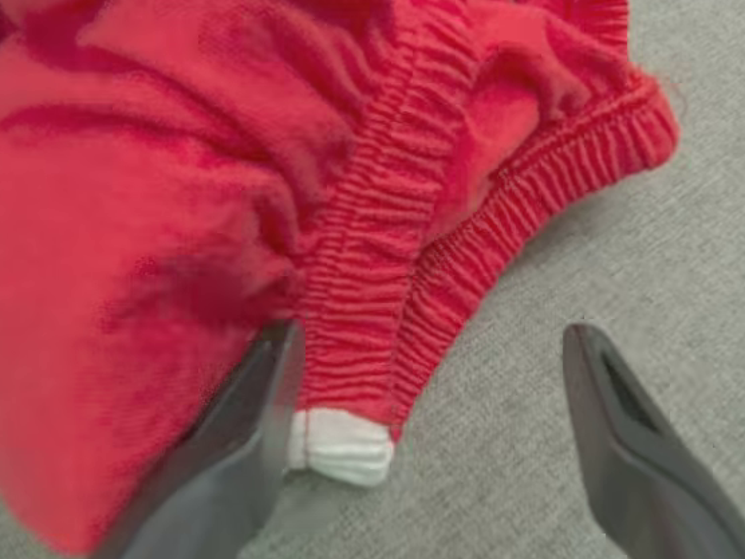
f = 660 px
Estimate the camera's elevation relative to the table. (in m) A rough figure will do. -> The lens's height over the table is 0.12m.
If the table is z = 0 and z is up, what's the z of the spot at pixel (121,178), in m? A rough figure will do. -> The spot at pixel (121,178) is 0.06m above the table.
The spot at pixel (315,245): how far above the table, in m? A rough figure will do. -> Measured up from the table, the spot at pixel (315,245) is at 0.04m.
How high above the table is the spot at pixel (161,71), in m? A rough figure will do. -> Relative to the table, the height of the spot at pixel (161,71) is 0.06m.
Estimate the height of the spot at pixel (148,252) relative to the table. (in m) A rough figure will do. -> Measured up from the table, the spot at pixel (148,252) is at 0.05m.
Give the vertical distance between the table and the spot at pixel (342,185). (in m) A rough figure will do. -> Measured up from the table, the spot at pixel (342,185) is at 0.04m.
